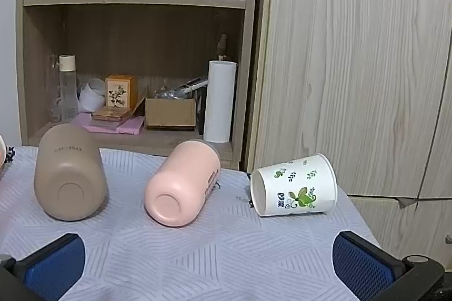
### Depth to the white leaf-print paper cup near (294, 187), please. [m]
0.396 m

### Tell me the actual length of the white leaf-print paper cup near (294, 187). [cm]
9.4 cm

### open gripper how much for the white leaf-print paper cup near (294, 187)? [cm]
5.6 cm

